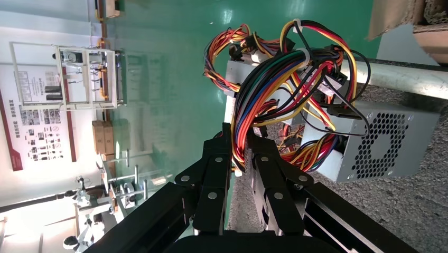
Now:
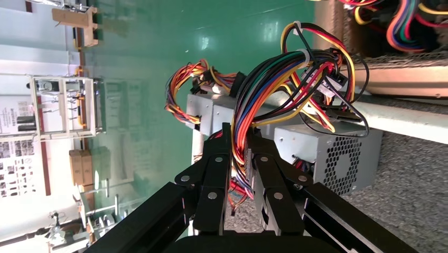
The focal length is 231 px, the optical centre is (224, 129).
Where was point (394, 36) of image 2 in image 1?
out of view
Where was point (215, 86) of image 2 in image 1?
[255, 54]
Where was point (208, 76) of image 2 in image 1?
[251, 41]
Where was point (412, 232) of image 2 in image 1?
out of view
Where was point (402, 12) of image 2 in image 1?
out of view
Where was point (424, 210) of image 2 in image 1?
out of view
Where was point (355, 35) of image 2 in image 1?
out of view
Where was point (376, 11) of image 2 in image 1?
out of view
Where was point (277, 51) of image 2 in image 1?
hidden
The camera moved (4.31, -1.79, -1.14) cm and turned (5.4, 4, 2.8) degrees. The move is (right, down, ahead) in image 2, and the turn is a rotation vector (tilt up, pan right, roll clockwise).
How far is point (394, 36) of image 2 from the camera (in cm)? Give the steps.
In image 1: out of view, so can't triangulate
Depth ≈ 23.2 cm
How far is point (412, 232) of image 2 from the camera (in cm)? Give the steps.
In image 1: out of view, so can't triangulate
Depth ≈ 32.3 cm
